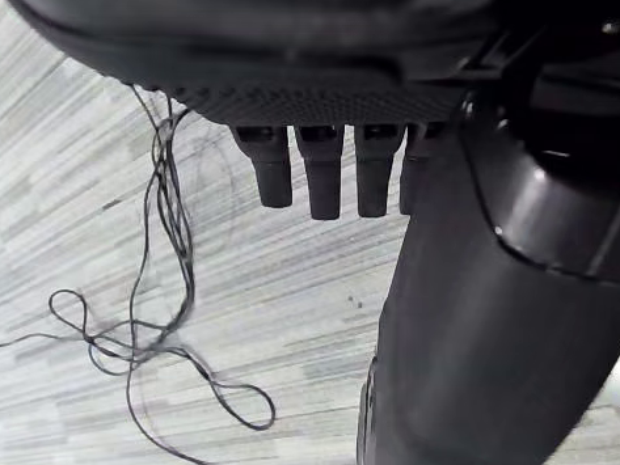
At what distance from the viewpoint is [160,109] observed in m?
0.768

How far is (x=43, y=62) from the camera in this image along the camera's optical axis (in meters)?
0.936

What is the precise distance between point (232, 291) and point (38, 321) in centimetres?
64.6

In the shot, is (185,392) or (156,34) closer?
(156,34)

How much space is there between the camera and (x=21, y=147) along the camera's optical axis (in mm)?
1022

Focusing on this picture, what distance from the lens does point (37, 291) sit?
1.061 metres

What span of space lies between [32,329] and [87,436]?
304mm

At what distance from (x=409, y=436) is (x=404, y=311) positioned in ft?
0.106

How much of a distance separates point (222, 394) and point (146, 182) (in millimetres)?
428

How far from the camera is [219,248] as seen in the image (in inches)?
28.73

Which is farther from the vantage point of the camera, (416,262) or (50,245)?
(50,245)

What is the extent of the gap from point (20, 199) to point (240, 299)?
26.93 inches

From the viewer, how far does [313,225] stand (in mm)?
620

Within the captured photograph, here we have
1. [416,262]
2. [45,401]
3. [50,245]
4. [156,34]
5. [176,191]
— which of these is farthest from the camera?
[45,401]

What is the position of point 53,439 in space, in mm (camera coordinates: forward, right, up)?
(1113, -659, -537)

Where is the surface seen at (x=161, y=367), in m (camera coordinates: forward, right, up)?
(0.851, -0.298, -0.275)

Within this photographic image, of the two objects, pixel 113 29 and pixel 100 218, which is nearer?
pixel 113 29

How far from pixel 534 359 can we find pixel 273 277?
623 mm

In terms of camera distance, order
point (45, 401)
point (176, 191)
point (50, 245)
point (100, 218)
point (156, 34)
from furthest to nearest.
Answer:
point (45, 401), point (50, 245), point (100, 218), point (176, 191), point (156, 34)

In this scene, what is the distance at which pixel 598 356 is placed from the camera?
2.23 inches

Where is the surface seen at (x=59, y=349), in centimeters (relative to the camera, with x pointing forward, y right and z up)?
(104.1, -59.7, -28.2)

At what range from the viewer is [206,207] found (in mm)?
735

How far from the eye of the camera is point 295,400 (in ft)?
2.211
